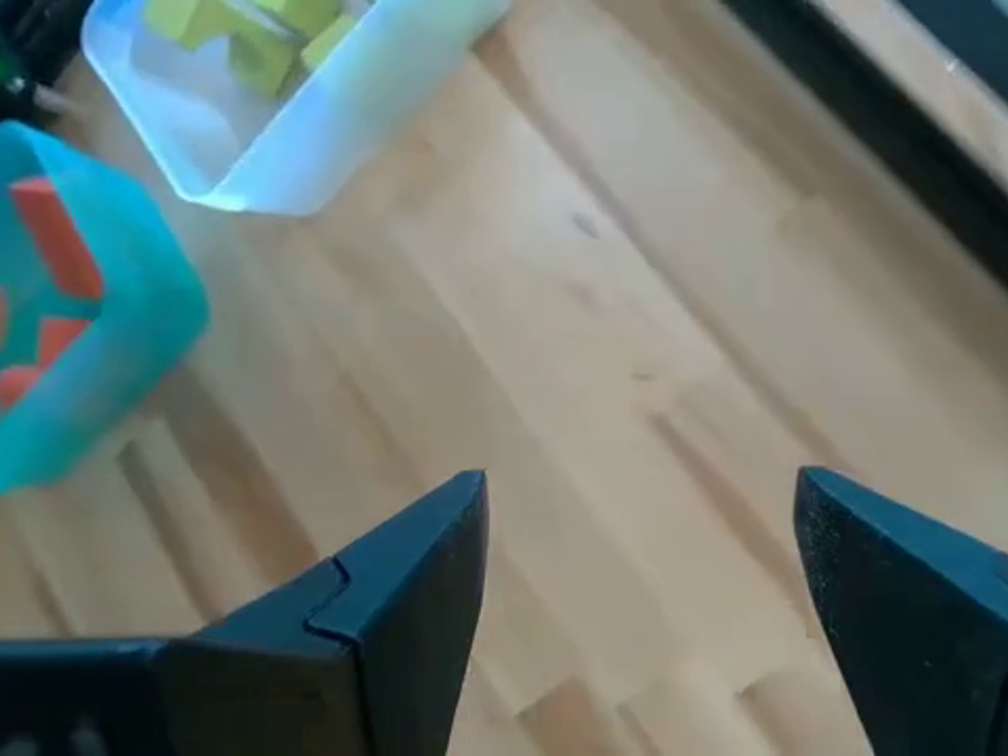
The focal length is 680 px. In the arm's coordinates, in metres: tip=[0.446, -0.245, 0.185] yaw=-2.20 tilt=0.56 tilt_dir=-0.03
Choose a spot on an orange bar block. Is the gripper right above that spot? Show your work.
Orange bar block: pixel (9, 376)
Where the gripper would land: (759, 464)
Offset right in the picture: about -0.417 m
Offset up in the picture: about 0.046 m
Picture right, in the arm's axes = (cos(yaw), sin(yaw)) = (cos(-2.20), sin(-2.20)) = (-0.589, -0.808)
Picture up, in the arm's axes = (-sin(yaw), cos(yaw)) = (0.808, -0.589)
Move = offset right * picture right + offset up * picture up = -0.417 * (-0.589, -0.808) + 0.046 * (0.808, -0.589) = (0.283, 0.310) m
Goal = tip + move = (0.446, -0.245) + (0.283, 0.310) = (0.729, 0.065) m
Length of the move = sqrt(0.283^2 + 0.310^2) = 0.420 m
Lined up (within 0.02 m)? 0.420 >= 0.02, so no
